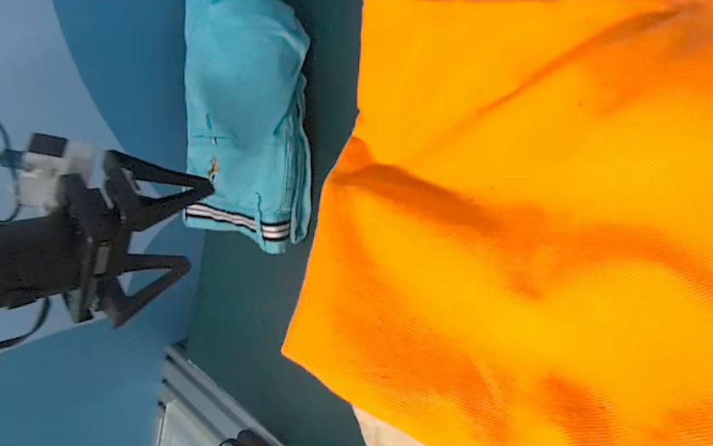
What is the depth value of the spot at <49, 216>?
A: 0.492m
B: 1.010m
A

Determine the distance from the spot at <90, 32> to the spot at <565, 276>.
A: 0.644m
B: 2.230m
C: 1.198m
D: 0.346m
A

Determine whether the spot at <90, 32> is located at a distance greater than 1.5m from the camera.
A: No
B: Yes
A

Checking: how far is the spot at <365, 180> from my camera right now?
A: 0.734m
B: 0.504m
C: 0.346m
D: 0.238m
C

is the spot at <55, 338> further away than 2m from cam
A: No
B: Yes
A

